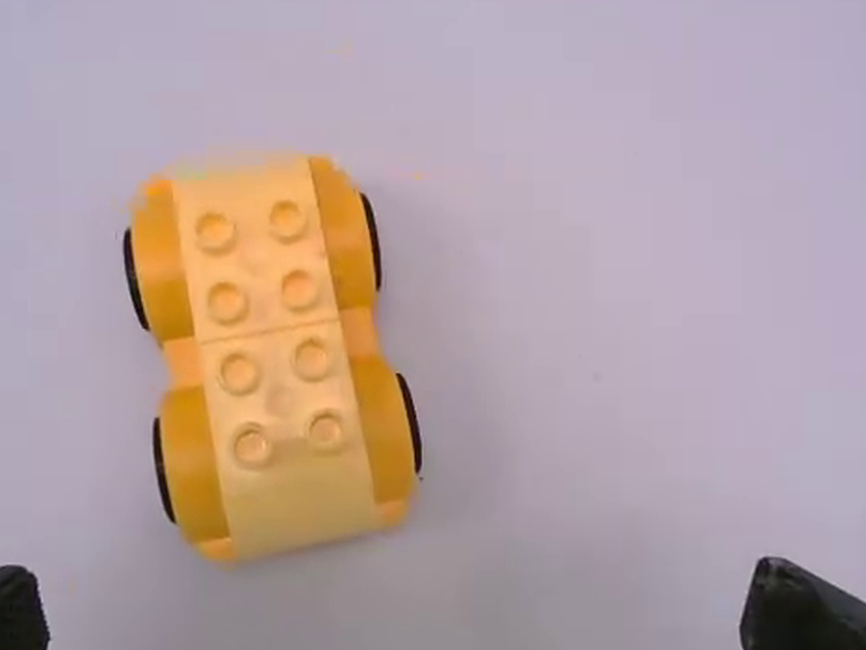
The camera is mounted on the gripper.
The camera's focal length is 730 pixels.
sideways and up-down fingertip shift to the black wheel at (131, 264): Left 0.061m, then up 0.014m
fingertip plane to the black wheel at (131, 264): 0.090m
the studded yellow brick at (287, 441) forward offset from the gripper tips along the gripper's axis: 0.058m
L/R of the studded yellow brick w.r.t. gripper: Left
